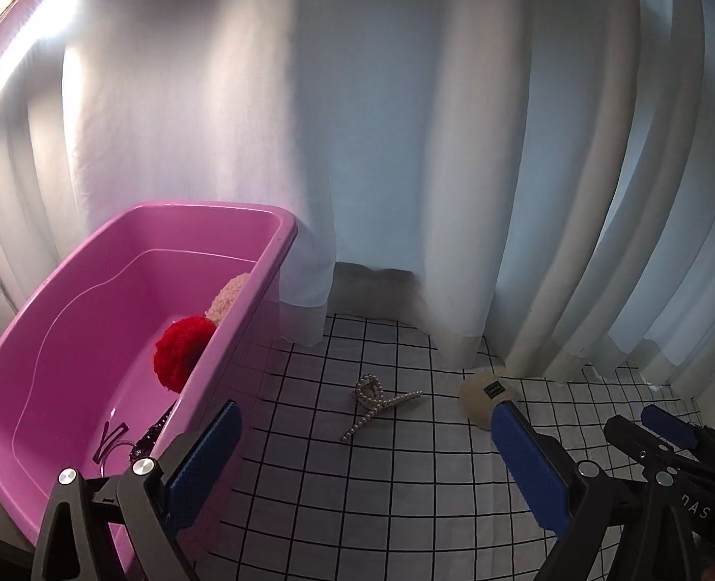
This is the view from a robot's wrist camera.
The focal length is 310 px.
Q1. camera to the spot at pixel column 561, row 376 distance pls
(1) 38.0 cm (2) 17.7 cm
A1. 1

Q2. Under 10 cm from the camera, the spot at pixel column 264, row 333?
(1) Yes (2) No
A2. 2

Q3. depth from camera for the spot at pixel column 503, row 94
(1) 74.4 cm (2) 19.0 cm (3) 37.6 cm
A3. 2

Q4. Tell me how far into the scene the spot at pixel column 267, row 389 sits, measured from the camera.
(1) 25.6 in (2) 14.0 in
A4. 2

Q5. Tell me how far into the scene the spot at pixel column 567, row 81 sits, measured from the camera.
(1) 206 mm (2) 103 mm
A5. 1

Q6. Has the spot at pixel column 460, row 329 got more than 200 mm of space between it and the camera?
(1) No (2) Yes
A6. 2

